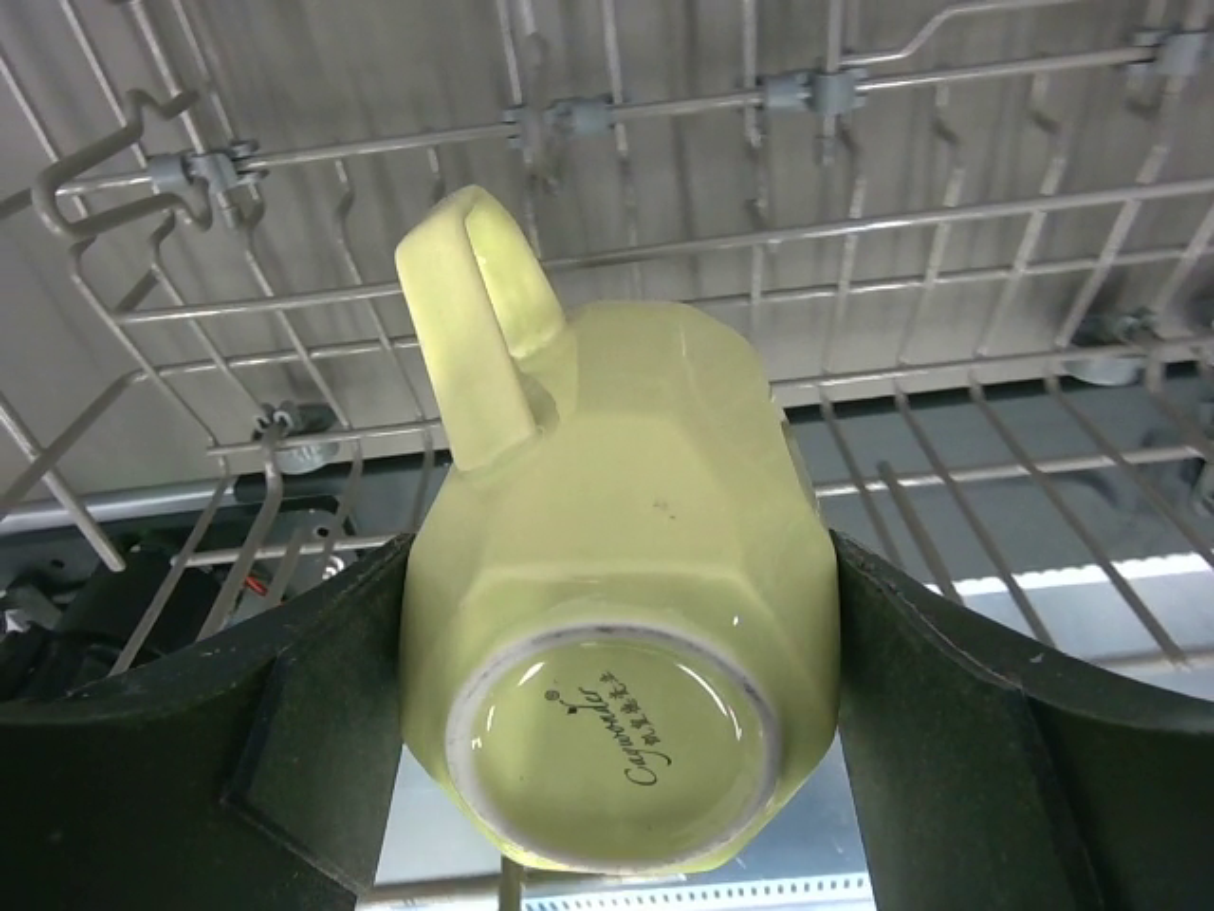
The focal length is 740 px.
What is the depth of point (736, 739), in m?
0.108
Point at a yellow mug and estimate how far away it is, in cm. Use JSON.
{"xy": [621, 615], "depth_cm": 10.1}
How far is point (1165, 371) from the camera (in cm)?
32.0
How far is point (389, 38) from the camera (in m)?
0.234
